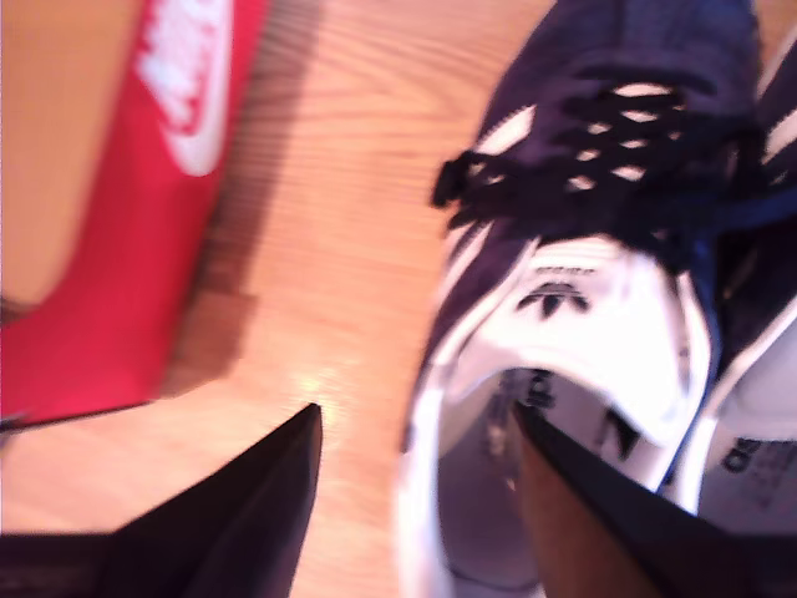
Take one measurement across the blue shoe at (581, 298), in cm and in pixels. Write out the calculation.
Real span ≈ 7.4 cm
Endpoints: (442, 281), (715, 315)
Span in pixels = sqrt((715 - 442)^2 + (315 - 281)^2) = 275 px
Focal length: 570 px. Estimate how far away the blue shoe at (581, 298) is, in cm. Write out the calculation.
Depth = focal length * real span / span in pixels = 570 * 7.4 / 275 = 15.3 cm
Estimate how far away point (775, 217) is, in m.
0.146
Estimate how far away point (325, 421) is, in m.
0.259
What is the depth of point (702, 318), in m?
0.145
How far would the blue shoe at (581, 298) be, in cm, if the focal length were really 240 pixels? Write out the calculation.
Depth = focal length * real span / span in pixels = 240 * 7.4 / 275 = 6.5 cm
